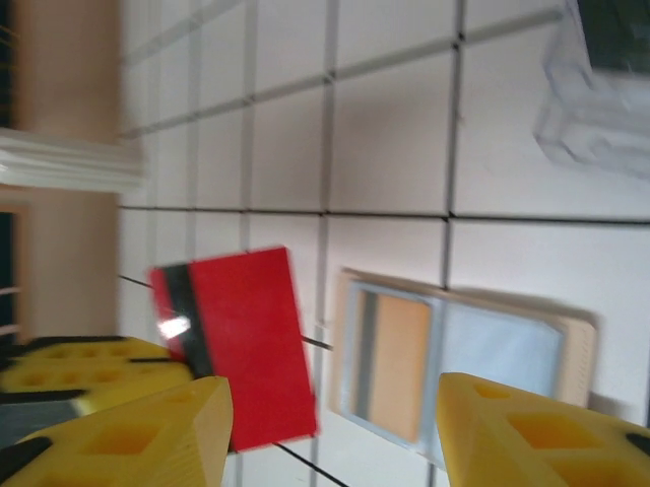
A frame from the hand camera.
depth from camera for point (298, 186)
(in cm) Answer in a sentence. Point (298, 186) lies at roughly 32.0 centimetres from the camera.
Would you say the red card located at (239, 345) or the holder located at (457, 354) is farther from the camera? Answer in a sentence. Of the red card located at (239, 345) and the holder located at (457, 354), the one sitting further away is the holder.
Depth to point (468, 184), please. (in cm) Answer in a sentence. The range from the camera to point (468, 184) is 22.4 centimetres.
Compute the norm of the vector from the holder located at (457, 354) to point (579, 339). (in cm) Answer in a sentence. The segment joining the holder located at (457, 354) and point (579, 339) has a length of 6.0 centimetres.
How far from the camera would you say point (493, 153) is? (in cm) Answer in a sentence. From where the picture was taken, point (493, 153) is about 21.5 centimetres away.
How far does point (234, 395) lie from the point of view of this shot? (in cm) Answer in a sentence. From where the picture was taken, point (234, 395) is about 15.8 centimetres away.
